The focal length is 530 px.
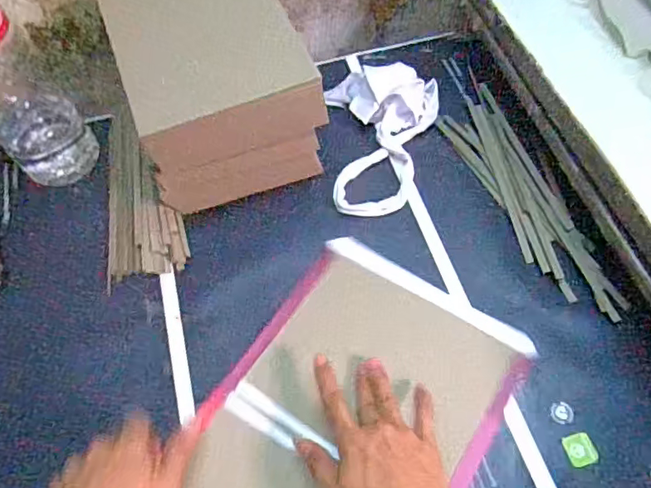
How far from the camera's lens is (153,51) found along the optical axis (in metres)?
0.76

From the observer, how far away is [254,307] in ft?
1.81

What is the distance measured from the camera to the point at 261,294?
558mm

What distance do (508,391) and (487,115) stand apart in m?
0.35

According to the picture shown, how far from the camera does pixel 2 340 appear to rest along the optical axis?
55.3cm

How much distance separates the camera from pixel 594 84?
0.62 meters

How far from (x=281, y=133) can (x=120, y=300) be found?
25.2cm

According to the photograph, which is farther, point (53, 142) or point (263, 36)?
point (263, 36)

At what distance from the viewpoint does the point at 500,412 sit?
0.48 meters

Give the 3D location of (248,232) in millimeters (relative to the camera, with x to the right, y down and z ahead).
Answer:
(-85, -13, 597)

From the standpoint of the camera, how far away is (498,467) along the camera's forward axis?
45.7 cm

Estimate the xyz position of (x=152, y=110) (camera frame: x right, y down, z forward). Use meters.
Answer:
(-0.257, -0.198, 0.804)

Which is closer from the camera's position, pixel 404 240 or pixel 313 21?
pixel 404 240

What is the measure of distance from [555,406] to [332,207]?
1.005ft

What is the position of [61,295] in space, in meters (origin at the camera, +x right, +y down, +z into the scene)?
(-0.279, 0.054, 0.579)

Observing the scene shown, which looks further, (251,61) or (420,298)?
(251,61)

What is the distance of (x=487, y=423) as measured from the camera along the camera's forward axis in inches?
18.78

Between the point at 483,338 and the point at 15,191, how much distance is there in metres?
0.57

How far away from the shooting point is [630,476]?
1.475 feet

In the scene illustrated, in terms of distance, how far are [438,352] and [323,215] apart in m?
0.20

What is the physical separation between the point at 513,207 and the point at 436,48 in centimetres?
27.9

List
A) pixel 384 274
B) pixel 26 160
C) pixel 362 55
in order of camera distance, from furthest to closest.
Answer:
pixel 362 55, pixel 26 160, pixel 384 274

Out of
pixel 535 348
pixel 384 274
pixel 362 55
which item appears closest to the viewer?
pixel 535 348
